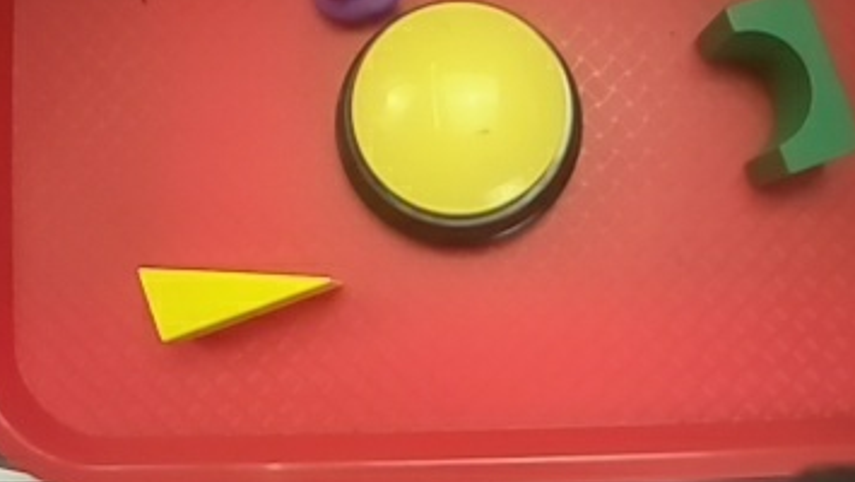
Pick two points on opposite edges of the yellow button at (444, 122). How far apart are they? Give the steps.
Real size ~ 8.1 cm
Edges: (338, 122), (579, 122)
Apparent size = 579 - 338 = 241 px
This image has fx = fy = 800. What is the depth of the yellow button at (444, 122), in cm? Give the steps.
Distance from the camera = focal length * real size / apparent size = 800 * 8.1 / 241 = 26.9 cm
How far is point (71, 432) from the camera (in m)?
0.288
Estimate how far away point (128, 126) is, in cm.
29.3
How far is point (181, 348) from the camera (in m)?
0.290
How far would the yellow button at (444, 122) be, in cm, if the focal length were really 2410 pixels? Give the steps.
Distance from the camera = focal length * real size / apparent size = 2410 * 8.1 / 241 = 81.0 cm
